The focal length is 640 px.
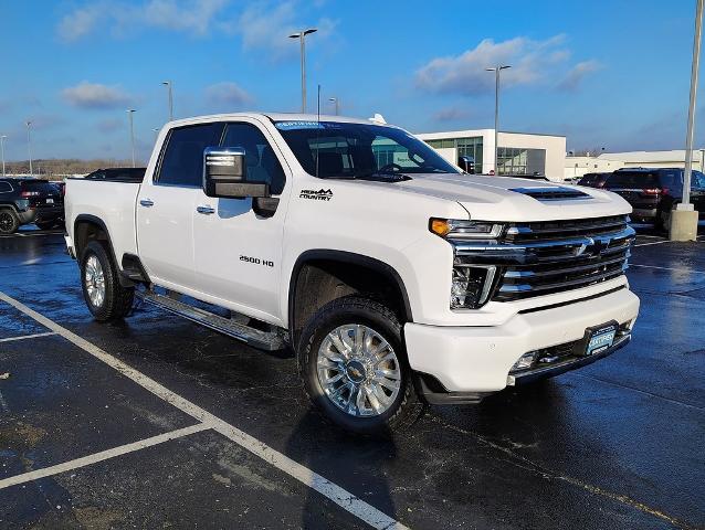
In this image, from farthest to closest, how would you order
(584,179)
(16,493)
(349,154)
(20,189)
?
(584,179) > (20,189) > (349,154) > (16,493)

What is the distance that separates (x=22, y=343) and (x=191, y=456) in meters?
3.34

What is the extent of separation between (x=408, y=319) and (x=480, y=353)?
0.46m

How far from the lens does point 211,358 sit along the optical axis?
225 inches

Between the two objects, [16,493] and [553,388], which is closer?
[16,493]

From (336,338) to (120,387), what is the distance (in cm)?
196

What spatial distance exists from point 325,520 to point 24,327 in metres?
5.11

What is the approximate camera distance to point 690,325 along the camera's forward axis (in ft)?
22.9

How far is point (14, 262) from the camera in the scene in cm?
1233

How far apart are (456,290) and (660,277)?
7.92 m

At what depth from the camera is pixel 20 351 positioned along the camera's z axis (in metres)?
5.92

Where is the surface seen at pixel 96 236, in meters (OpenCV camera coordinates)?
(-2.83, -0.31, 7.09)

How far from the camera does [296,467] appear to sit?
361 centimetres

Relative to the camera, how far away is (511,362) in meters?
3.36

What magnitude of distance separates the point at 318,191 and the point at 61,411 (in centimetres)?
237

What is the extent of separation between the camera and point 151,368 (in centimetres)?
542

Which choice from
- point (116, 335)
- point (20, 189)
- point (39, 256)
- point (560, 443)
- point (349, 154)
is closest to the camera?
point (560, 443)

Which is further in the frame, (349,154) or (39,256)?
(39,256)

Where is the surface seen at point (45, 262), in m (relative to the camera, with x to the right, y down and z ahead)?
(-5.87, -0.05, 12.27)

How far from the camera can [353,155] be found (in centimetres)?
488

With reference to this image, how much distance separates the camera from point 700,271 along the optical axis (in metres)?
10.8

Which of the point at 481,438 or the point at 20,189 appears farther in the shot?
the point at 20,189

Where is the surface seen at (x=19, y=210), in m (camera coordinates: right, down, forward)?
(-9.61, -1.58, 18.48)
